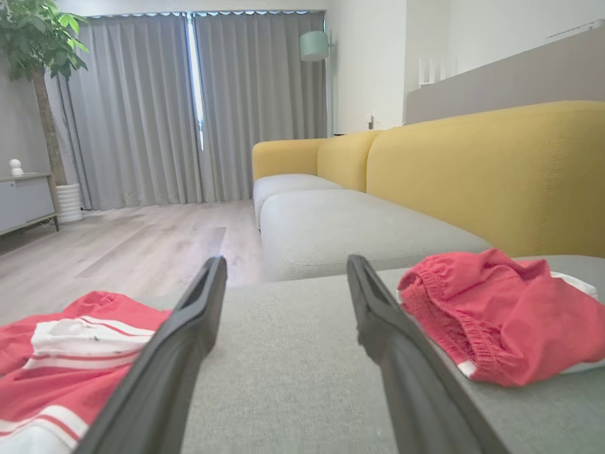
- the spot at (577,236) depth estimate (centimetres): 74
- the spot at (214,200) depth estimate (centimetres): 376
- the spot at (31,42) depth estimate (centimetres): 236
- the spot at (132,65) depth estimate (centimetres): 331
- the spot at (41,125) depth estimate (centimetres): 273
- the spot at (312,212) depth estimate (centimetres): 110
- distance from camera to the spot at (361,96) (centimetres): 264
